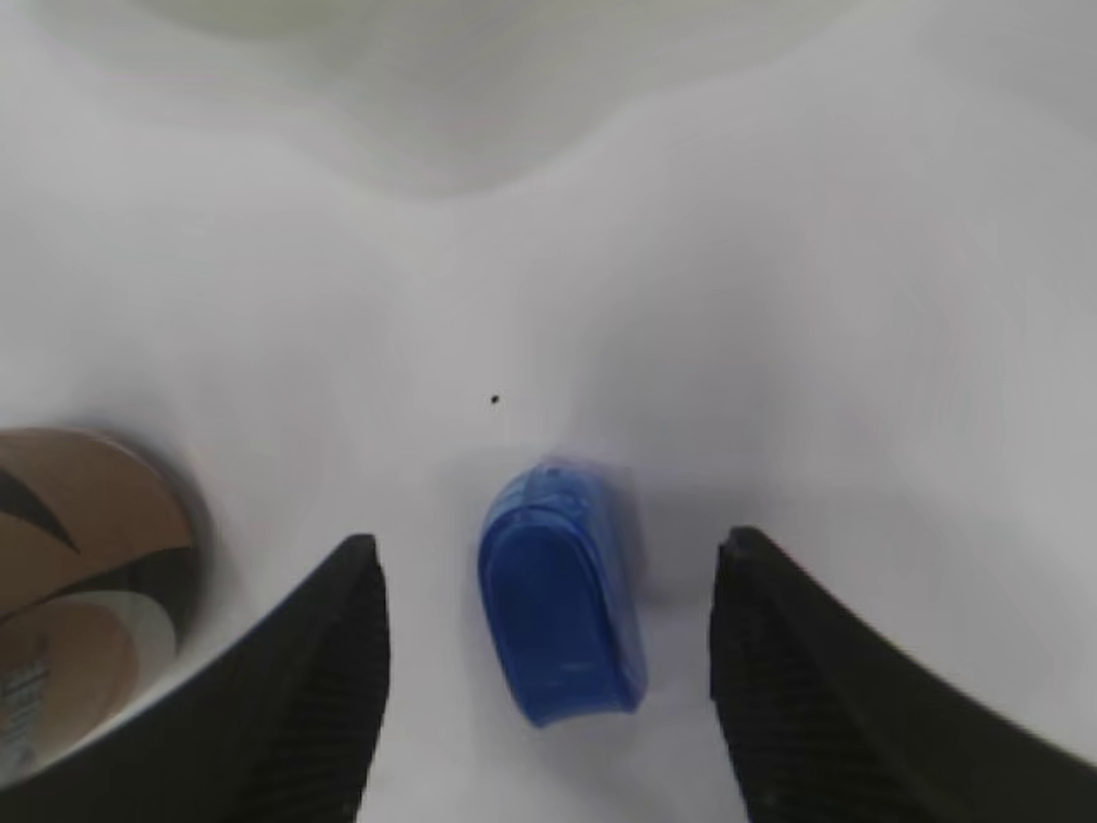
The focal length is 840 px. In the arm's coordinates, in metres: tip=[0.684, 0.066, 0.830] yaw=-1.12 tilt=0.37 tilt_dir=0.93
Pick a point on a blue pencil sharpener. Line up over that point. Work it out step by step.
Blue pencil sharpener: at (561, 588)
Going straight down, the gripper lands at: (544, 553)
Offset right in the picture ≈ 0.002 m
Offset up in the picture ≈ -0.005 m
Picture right, in the arm's axes = (cos(yaw), sin(yaw)) = (cos(-1.12), sin(-1.12)) = (0.436, -0.900)
Picture up, in the arm's axes = (-sin(yaw), cos(yaw)) = (0.900, 0.436)
Move = offset right · picture right + offset up · picture up = 0.002 · (0.436, -0.900) + (-0.005) · (0.900, 0.436) = (-0.004, -0.004) m
New position = tip + move = (0.684, 0.066) + (-0.004, -0.004) = (0.680, 0.062) m
Length of the move = √((-0.004)² + (-0.004)²) = 0.006 m
Lined up already (within 0.02 m)? 0.006 < 0.02, so yes
